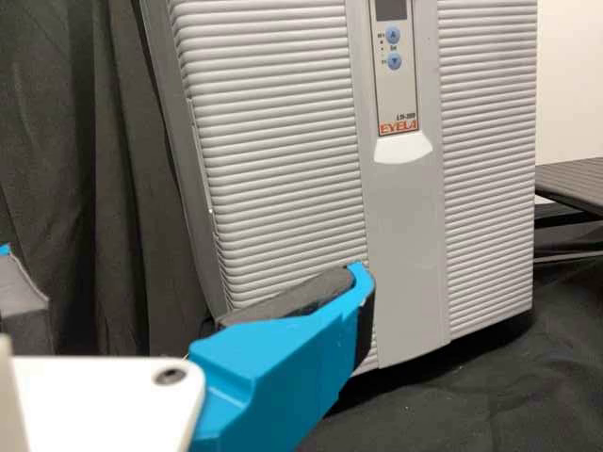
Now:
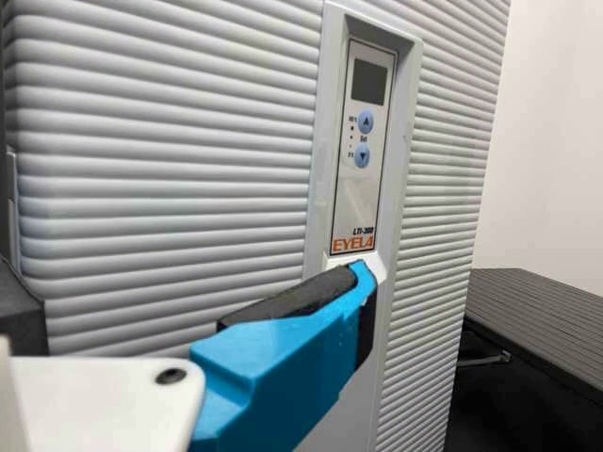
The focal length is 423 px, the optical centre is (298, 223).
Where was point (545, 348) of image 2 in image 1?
out of view
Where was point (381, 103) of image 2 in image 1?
[404, 17]
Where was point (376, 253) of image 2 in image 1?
[421, 133]
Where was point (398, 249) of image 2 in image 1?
[442, 125]
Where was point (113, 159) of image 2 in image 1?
[230, 91]
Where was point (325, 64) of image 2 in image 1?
[350, 3]
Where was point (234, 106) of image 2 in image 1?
[291, 47]
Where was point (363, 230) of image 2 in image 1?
[405, 116]
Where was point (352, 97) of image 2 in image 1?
[378, 19]
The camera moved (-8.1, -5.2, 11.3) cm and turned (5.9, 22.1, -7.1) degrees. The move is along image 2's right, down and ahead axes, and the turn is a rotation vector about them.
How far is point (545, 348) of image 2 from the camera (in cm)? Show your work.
Match in image 1: out of view, so can't triangulate
Depth by eye ≈ 36.5 cm
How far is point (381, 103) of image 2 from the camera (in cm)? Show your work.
Match in image 1: (404, 17)
Lens distortion: small
With the camera's turn undone = (404, 17) rotated by (-5.9, -22.1, 7.1) degrees = (258, 78)
Parallax in x = 258 − 381 = -123 px
Pixels from centre = 258 − 298 = -40 px
Depth = (focal length × move right − pixels from centre × move ahead) ÷ parallax = (423 × (-8.1) − (-40) × 11.3) ÷ (-123) = (-3426.3 − (-452)) ÷ (-123) = -2974.3 ÷ (-123) = 24.2 cm
